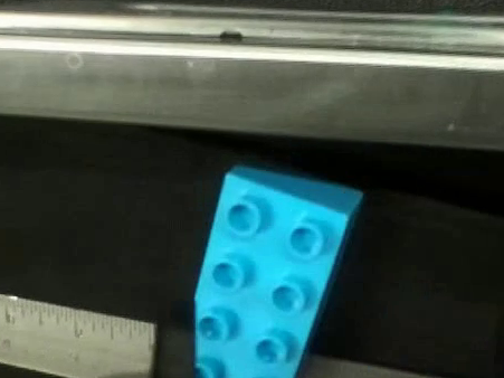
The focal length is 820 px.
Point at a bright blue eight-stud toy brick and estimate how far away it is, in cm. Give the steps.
Pixel: (259, 300)
Opposite edges: (201, 265), (321, 309)
Apparent size = √((321 - 201)² + (309 - 265)²) = 128 px
Physical size ≈ 3.5 cm
Depth = focal length × physical size / apparent size = 820 × 3.5 / 128 = 22.4 cm
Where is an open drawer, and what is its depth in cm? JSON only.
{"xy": [270, 91], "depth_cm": 17.9}
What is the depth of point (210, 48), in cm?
17.9
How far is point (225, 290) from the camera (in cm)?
22.3
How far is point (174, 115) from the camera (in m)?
0.19
